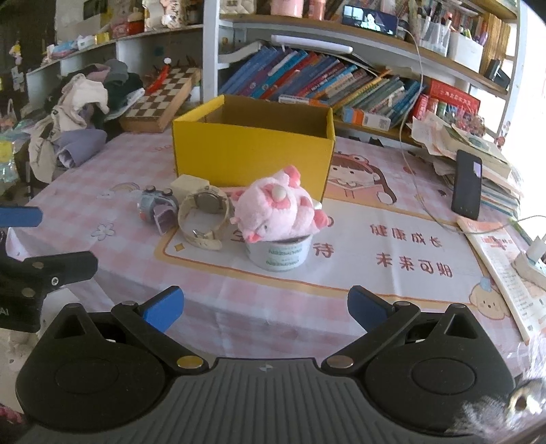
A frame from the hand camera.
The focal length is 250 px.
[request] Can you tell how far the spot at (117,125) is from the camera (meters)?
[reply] 0.597 m
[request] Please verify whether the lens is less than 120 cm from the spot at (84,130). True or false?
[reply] true
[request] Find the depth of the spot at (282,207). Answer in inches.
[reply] 9.2 in
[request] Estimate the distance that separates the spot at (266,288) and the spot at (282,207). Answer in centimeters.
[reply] 9.6 cm
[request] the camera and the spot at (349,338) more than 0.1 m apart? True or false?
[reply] true
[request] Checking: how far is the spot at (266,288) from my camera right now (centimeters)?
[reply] 27.5 cm
